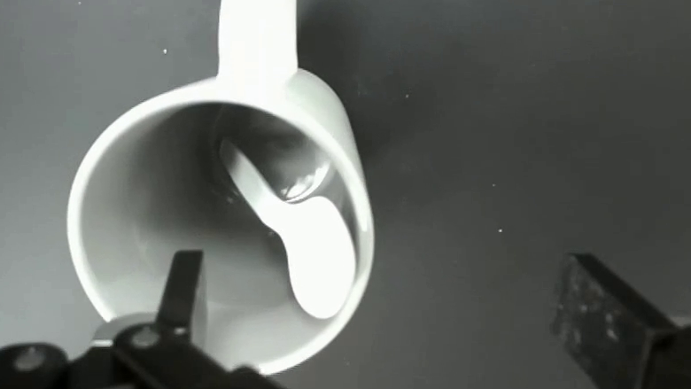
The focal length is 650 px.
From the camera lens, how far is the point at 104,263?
18.4cm

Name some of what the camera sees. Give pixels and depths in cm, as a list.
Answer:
- grey mug (239, 272): 24.0 cm

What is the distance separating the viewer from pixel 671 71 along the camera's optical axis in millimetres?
284

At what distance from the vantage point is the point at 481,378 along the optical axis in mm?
333

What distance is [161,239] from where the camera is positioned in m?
0.22

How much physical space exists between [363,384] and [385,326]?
1.39 inches

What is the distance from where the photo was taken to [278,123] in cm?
28.0

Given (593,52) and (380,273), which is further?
(380,273)

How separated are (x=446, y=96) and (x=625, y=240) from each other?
10.3 centimetres

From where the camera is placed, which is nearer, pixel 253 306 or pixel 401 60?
pixel 253 306

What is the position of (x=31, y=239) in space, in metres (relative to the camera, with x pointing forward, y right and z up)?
(0.315, -0.160, -0.023)

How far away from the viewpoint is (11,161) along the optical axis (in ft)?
0.99

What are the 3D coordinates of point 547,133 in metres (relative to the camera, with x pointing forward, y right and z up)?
(0.293, 0.086, 0.026)

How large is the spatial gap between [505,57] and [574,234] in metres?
0.09

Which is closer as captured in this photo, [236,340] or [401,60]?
[236,340]

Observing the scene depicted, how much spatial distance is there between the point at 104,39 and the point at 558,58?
19.6cm

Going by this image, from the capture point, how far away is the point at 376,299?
1.051 feet

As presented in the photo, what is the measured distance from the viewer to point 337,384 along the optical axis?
0.34 meters
